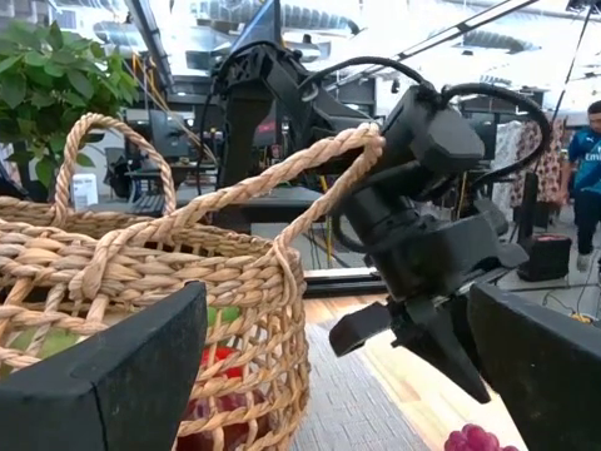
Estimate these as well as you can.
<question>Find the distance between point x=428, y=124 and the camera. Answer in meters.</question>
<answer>0.28 m</answer>
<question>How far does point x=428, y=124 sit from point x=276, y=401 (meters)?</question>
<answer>0.21 m</answer>
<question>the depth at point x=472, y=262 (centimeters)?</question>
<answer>30 cm</answer>
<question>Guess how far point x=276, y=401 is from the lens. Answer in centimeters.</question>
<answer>25 cm</answer>
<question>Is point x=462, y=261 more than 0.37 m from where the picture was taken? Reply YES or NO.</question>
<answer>NO</answer>
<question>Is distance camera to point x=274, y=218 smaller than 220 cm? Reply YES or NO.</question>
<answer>YES</answer>
